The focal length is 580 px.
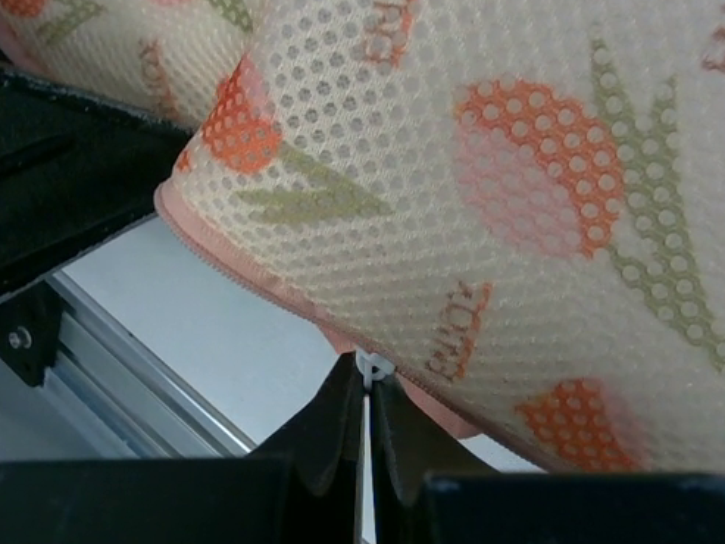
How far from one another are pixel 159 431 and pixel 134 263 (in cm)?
9.2

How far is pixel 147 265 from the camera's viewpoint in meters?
0.275

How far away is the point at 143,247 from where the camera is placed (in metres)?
0.272

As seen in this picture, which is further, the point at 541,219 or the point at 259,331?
the point at 259,331

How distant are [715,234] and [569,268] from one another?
0.025 meters

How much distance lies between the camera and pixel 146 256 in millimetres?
273

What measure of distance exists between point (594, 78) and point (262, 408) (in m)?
0.202

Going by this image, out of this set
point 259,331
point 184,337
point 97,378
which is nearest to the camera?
point 259,331

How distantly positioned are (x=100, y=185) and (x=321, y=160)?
5.7cm

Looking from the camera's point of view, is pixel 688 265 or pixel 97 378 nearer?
pixel 688 265

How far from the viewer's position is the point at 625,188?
4.08 inches

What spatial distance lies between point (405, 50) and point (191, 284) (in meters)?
0.182

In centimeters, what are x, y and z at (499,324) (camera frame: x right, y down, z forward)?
(2.7, 1.0, 11.3)

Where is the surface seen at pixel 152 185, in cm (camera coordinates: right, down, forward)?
(-5.1, -2.1, 14.0)

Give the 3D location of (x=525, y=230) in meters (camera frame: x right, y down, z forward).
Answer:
(0.031, -0.008, 0.110)

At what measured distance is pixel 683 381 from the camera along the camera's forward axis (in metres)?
0.103

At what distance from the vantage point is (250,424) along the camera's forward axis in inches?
10.47

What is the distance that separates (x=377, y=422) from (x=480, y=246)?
0.040m

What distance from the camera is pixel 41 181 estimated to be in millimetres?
129

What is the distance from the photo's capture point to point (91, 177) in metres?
0.134

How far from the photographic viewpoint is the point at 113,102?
0.131 meters

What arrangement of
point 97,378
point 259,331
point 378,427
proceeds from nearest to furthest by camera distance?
point 378,427
point 259,331
point 97,378

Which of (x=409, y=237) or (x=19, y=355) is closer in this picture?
(x=409, y=237)
